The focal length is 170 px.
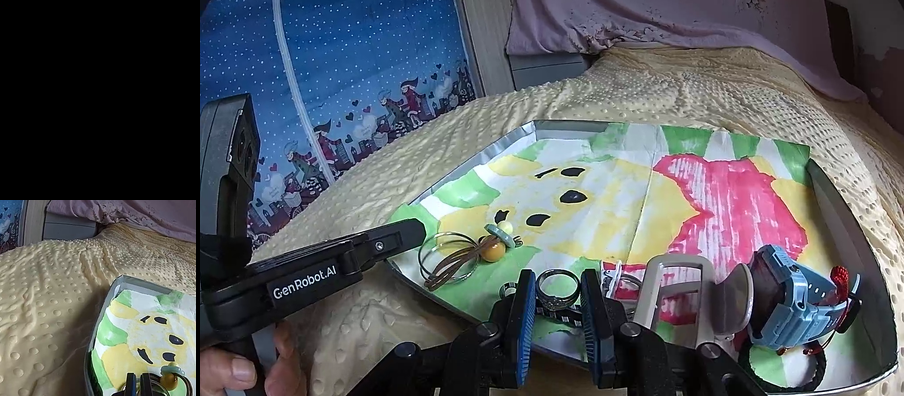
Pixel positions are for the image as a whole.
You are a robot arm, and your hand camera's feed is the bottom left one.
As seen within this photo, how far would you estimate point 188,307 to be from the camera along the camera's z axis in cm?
29.2

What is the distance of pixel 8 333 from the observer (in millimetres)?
176

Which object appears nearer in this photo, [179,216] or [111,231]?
[111,231]

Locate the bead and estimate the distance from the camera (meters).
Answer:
[169,380], 0.139 meters

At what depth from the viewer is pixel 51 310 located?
227 mm

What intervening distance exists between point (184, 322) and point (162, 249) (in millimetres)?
701

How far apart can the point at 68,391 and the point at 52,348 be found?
0.054 meters

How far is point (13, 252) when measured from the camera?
1.286 ft

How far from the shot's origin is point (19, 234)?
3.393 ft

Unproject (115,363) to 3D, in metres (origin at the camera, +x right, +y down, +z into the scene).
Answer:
(0.017, 0.065, 0.162)

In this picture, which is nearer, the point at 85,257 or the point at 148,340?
the point at 148,340

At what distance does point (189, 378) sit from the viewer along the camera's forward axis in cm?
15.2

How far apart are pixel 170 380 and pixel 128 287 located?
0.197 m

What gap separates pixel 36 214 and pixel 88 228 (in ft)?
1.353

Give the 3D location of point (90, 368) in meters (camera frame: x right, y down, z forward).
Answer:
(-0.007, 0.049, 0.114)

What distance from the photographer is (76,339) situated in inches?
7.41

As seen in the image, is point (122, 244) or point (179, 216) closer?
point (122, 244)

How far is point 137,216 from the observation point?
3.608ft
